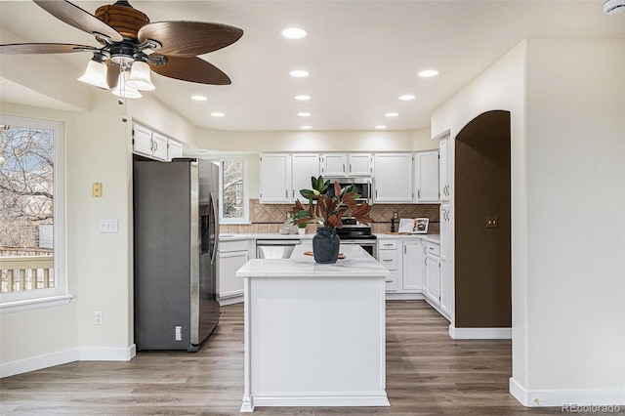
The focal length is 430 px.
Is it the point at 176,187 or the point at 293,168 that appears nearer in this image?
the point at 176,187

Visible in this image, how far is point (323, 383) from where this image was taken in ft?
8.93

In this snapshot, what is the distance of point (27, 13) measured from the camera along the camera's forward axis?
232 cm

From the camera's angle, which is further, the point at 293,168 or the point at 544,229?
the point at 293,168

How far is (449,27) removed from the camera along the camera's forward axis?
2512mm

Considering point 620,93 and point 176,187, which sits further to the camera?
point 176,187

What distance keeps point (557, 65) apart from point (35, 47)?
288 centimetres

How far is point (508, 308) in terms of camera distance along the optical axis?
4203 millimetres

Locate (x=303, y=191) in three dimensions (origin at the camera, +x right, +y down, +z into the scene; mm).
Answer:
(-62, -108, 2893)

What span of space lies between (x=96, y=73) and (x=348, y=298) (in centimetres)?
186

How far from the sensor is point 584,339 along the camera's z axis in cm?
273

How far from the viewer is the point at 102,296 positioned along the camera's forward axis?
363 cm

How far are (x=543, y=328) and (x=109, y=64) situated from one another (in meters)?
2.91

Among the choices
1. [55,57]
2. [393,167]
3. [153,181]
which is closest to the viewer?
[55,57]

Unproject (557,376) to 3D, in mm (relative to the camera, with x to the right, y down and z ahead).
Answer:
(1551, 1068, 2736)

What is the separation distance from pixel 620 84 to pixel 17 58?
382 centimetres

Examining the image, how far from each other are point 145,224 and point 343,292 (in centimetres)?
202

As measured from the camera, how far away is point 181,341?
3.83m

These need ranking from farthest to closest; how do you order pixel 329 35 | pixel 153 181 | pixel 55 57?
pixel 153 181 > pixel 55 57 > pixel 329 35

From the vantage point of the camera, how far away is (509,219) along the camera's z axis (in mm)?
4191

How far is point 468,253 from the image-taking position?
4.16 meters

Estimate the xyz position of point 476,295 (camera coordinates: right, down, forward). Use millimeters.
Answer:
(1586, 847, 4184)

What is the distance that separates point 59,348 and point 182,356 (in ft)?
3.21
